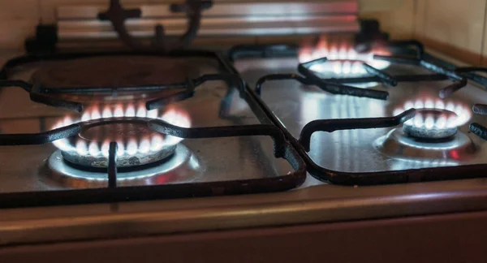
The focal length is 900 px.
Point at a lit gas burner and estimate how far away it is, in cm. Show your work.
Pixel: (131, 147)
Opposite edges: (50, 157), (185, 147)
Size in the image = √((185 - 50)² + (157 - 147)²) = 135 px
Real size ≈ 10.8 cm
Depth = focal length · real size / size in the image = 900 · 10.8 / 135 = 72.0 cm
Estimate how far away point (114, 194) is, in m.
0.647
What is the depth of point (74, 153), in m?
0.710
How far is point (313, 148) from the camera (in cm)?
76.2
